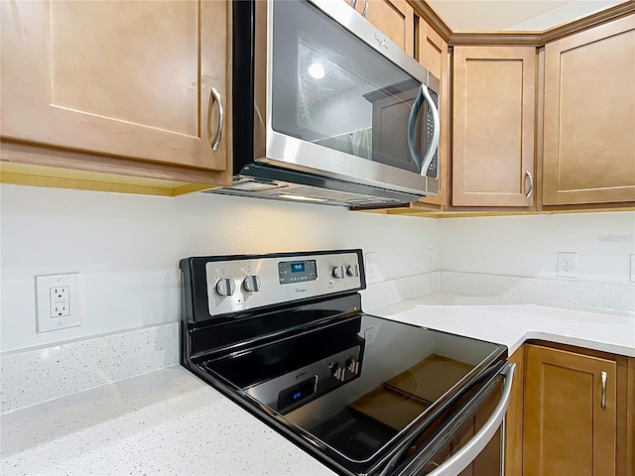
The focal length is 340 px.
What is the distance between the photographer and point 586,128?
1358mm

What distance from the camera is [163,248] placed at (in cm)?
91

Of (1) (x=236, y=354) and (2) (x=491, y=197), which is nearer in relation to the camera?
(1) (x=236, y=354)

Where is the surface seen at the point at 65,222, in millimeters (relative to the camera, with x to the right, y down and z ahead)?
(-560, -34, 758)

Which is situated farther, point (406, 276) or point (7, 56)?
point (406, 276)

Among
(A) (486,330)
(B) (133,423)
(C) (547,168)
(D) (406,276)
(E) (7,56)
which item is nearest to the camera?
(E) (7,56)

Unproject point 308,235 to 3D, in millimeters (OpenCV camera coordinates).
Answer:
(-35, -9, 1273)

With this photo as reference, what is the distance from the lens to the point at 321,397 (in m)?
0.72

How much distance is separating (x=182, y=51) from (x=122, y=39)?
0.33ft

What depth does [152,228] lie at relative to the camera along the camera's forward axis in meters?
0.89

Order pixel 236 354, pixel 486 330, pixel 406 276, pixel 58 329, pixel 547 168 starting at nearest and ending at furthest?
1. pixel 58 329
2. pixel 236 354
3. pixel 486 330
4. pixel 547 168
5. pixel 406 276

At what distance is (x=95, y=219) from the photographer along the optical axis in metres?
0.80

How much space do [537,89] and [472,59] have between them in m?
0.31

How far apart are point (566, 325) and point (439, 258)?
0.85 meters

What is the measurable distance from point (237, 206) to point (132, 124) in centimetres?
50

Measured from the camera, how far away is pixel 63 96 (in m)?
0.51

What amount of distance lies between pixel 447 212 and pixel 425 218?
0.41 m

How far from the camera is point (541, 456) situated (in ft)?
3.86

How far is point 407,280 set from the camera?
1763 millimetres

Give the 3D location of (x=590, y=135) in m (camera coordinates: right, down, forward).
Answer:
(1.08, -0.41, 1.35)

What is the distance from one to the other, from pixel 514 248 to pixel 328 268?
44.8 inches

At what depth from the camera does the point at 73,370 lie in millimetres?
745

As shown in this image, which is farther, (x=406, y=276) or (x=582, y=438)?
(x=406, y=276)
